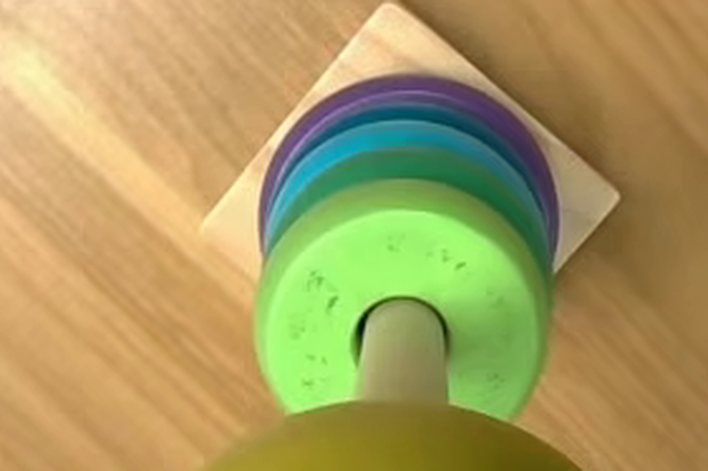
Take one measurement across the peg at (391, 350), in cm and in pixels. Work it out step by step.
True size: about 1.4 cm
Edges: (361, 350), (447, 350)
Apparent size = 447 - 361 = 86 px
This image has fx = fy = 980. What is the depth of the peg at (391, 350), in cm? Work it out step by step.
Distance = focal length * true size / apparent size = 980 * 1.4 / 86 = 16.0 cm
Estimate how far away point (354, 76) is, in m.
0.26
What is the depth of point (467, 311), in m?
0.17
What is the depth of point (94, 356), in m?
0.30
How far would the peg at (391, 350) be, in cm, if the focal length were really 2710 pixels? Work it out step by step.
Distance = focal length * true size / apparent size = 2710 * 1.4 / 86 = 44.1 cm
